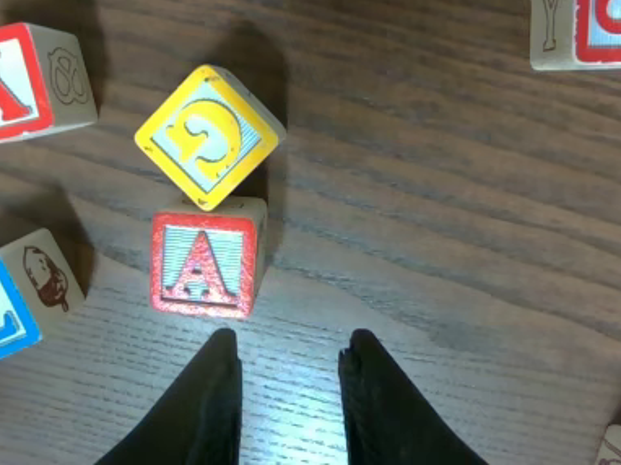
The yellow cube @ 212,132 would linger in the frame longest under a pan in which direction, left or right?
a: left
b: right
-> a
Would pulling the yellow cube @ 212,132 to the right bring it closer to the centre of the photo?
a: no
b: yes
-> b
